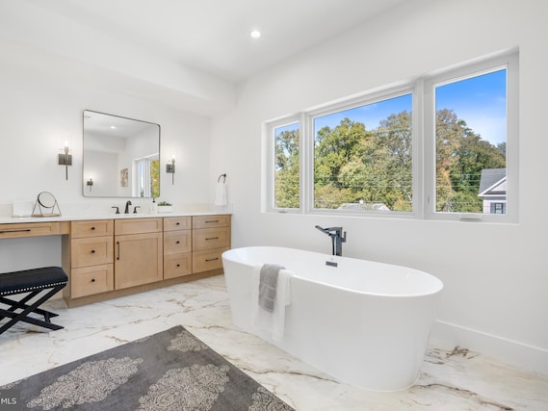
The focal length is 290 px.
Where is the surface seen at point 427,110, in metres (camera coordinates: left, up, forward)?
(-1.29, 0.81, 2.49)

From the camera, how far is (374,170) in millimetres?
2856

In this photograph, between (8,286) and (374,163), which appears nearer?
(8,286)

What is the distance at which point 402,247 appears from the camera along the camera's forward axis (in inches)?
98.1

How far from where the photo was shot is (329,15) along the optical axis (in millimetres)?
2628

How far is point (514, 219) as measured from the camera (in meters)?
2.08

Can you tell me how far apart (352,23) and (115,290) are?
361 cm

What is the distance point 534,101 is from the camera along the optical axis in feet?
6.33

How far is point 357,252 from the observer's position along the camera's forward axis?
2766mm

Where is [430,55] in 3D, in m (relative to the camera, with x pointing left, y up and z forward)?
(-1.24, 1.20, 2.35)

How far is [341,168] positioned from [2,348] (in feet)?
10.6

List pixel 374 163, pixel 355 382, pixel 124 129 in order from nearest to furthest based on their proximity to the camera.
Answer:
pixel 355 382 → pixel 374 163 → pixel 124 129

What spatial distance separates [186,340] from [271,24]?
2.89 m

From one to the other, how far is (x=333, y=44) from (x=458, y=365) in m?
2.94

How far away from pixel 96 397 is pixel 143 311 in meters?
1.24

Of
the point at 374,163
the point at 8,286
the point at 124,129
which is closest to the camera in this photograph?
the point at 8,286

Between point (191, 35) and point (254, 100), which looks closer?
point (191, 35)

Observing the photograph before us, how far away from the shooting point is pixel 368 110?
2.91 meters

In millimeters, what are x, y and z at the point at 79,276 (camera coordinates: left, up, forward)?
(1918, -701, 2747)

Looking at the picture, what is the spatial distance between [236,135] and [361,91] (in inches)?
75.2

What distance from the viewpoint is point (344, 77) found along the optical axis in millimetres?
2876

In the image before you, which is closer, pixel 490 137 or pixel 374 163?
pixel 490 137

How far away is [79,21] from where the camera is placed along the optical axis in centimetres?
258
